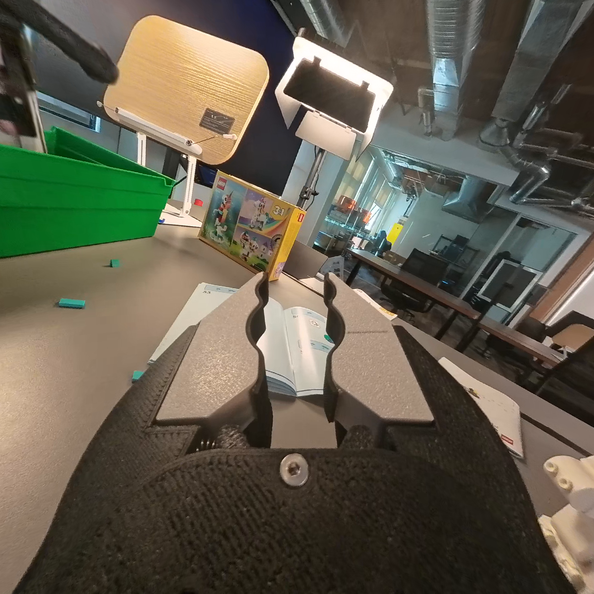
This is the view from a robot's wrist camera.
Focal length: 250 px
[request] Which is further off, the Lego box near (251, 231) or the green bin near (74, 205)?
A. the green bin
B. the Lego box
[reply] B. the Lego box
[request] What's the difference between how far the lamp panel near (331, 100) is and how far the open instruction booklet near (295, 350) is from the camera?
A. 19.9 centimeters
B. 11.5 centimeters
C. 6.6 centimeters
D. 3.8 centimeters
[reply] A. 19.9 centimeters
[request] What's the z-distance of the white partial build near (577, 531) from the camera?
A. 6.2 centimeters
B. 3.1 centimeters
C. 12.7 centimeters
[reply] C. 12.7 centimeters
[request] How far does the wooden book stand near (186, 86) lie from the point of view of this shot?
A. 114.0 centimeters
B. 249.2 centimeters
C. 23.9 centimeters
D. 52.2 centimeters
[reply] D. 52.2 centimeters
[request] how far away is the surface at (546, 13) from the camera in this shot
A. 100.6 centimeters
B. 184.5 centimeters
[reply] B. 184.5 centimeters
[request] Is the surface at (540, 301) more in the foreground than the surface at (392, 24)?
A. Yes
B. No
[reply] B. No
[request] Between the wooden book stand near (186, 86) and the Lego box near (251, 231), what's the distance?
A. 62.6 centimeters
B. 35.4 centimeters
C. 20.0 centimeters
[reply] B. 35.4 centimeters
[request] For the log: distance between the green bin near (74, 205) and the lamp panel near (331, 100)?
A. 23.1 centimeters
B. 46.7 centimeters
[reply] B. 46.7 centimeters
